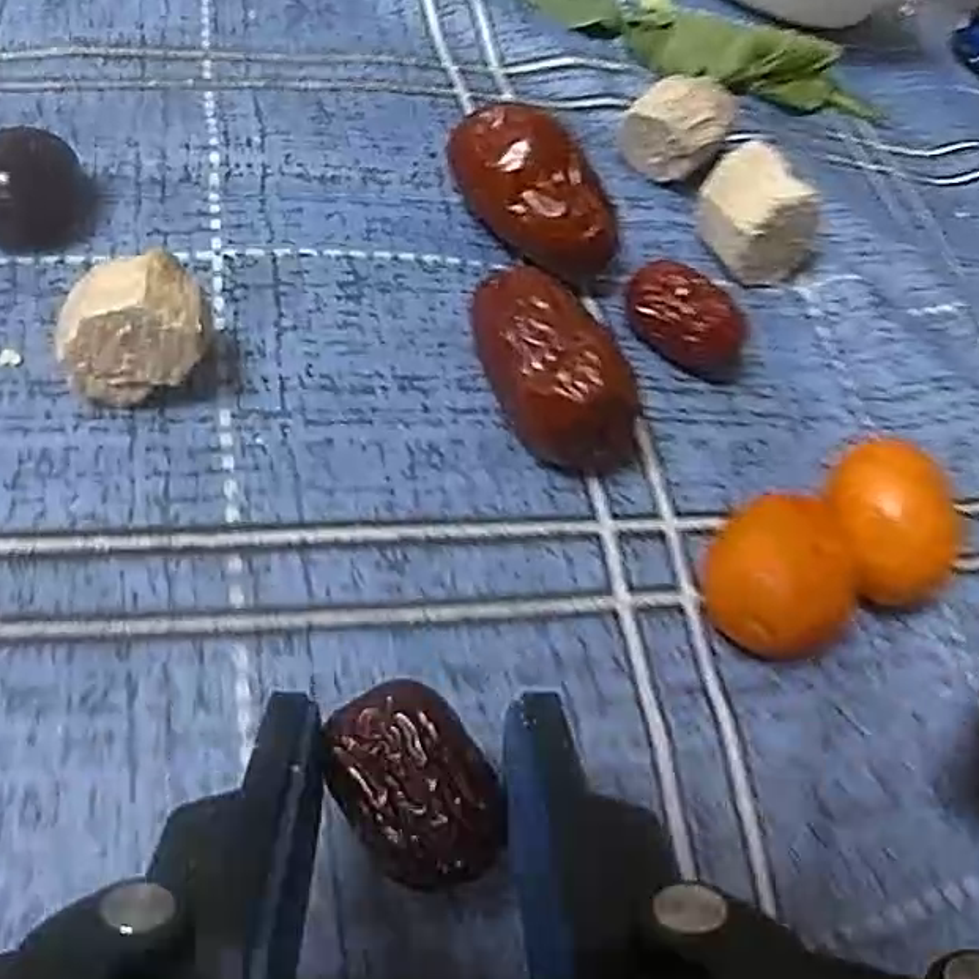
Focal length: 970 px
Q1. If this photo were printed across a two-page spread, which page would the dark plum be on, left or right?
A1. Left.

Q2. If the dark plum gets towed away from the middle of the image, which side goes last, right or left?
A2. Right.

